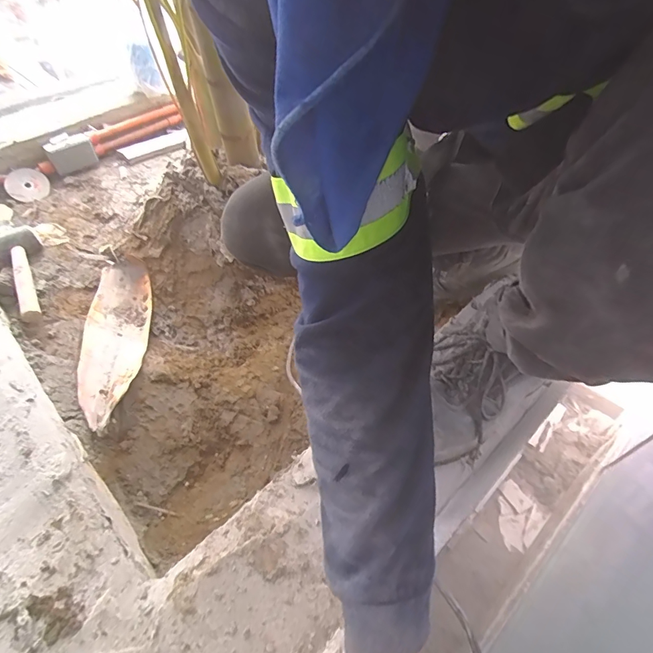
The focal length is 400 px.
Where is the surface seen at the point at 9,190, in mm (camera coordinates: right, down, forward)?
(-897, -382, 1082)

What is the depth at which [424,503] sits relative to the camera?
27.2 cm

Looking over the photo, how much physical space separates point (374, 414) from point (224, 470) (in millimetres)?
429

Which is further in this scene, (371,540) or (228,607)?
(228,607)

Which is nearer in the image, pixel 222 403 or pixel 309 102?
pixel 309 102

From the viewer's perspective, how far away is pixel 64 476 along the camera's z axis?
45.9 centimetres

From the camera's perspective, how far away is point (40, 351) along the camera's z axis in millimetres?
694

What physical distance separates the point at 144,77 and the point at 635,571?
1.842 m

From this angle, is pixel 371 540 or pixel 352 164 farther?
pixel 371 540

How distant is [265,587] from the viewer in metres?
0.392

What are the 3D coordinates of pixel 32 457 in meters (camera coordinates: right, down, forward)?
(-0.367, 0.163, 0.472)

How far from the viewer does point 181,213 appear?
838 millimetres

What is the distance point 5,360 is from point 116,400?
0.558ft

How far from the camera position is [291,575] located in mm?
397

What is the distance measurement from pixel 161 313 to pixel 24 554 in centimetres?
49.6

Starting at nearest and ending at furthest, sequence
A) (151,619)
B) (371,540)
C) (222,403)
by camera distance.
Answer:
(371,540) < (151,619) < (222,403)

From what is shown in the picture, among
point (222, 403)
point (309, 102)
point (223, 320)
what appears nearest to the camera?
point (309, 102)

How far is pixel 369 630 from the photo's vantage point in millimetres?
243

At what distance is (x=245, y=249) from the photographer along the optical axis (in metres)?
0.524

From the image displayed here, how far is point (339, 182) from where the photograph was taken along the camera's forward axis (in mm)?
182

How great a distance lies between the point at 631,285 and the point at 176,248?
82.7 centimetres

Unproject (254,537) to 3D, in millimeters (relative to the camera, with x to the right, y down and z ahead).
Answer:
(-79, 228, 420)

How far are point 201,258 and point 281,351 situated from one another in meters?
0.271
